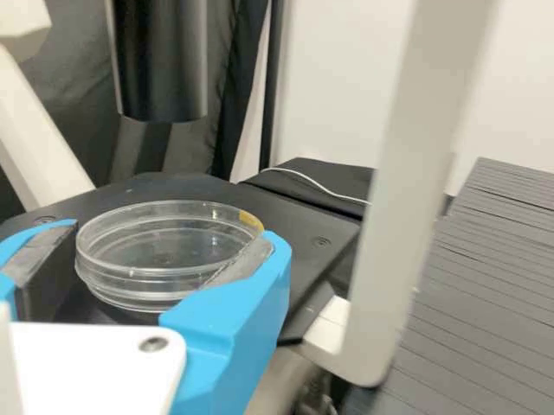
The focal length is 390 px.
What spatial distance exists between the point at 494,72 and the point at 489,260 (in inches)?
21.08

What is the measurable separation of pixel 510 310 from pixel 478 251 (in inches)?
3.17

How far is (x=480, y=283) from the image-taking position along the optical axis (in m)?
0.297

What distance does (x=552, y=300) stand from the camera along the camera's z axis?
0.286 meters

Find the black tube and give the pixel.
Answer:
(162, 60)

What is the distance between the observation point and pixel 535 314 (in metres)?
0.269

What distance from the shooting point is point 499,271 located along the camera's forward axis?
0.316 metres

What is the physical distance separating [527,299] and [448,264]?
0.058m

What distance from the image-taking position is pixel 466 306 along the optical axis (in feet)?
0.887

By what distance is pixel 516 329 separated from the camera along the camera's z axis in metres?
0.253

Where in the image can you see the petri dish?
(169, 250)

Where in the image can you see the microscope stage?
[324, 246]

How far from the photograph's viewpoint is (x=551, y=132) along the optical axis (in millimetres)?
703

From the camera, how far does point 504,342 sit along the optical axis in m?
0.241

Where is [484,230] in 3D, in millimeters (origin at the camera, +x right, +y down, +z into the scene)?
(201, 23, 379)

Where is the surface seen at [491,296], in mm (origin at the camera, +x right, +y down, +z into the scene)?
(155, 64, 283)
